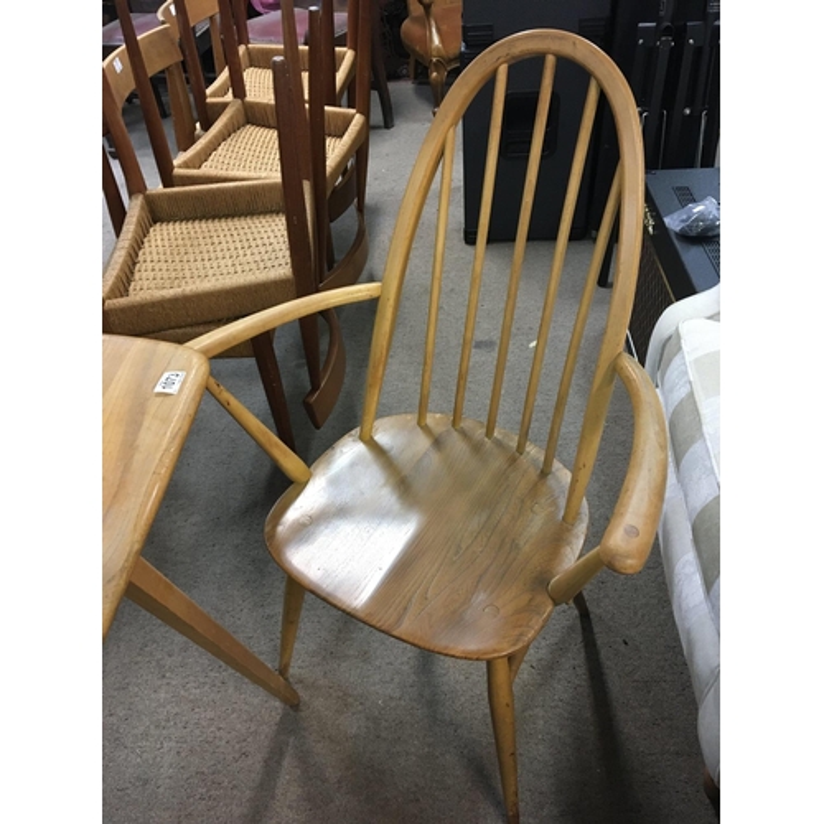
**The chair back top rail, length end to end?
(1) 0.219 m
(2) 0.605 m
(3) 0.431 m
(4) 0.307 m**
(2) 0.605 m

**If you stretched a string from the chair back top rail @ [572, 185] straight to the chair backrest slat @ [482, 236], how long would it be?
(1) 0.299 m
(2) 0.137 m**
(2) 0.137 m

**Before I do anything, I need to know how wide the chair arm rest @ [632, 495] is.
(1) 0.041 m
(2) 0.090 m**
(1) 0.041 m

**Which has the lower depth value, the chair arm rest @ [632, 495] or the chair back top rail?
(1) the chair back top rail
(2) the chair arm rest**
(2) the chair arm rest

